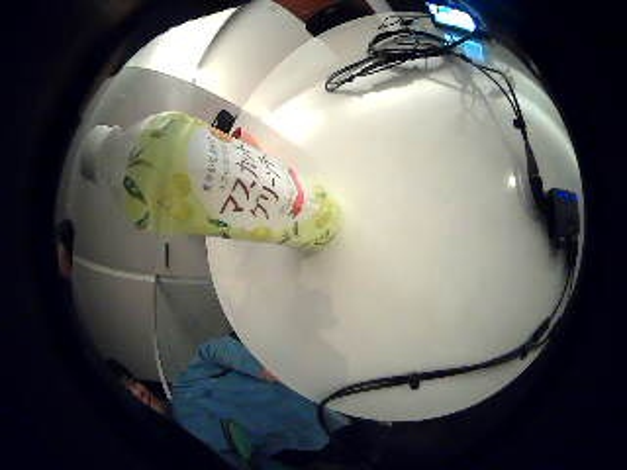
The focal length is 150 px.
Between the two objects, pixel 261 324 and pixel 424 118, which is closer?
pixel 424 118

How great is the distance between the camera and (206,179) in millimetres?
56

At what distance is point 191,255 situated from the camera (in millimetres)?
1657

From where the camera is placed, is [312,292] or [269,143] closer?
[312,292]

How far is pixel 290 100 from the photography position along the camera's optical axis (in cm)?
28.5

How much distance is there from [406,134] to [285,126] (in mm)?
245

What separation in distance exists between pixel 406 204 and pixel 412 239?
0.03 metres

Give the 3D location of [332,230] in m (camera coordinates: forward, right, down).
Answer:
(0.141, 0.013, 0.004)

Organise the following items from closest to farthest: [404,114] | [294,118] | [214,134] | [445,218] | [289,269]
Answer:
[214,134], [445,218], [404,114], [289,269], [294,118]

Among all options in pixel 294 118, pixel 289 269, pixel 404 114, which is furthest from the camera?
pixel 294 118

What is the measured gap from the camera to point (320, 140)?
19.5cm

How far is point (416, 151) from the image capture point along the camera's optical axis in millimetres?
114

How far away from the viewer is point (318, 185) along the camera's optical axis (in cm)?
13.2

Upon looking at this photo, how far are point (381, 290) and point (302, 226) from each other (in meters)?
0.09

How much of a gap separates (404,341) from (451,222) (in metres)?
0.11

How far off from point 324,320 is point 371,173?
0.540ft

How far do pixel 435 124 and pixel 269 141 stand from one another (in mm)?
312

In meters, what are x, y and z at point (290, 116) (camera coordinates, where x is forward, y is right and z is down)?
(0.264, -0.058, -0.233)

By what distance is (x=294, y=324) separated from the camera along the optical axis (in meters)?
0.17

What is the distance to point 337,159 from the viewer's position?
170mm

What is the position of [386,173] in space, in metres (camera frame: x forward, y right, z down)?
(0.131, 0.067, -0.052)

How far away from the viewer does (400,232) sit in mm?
116
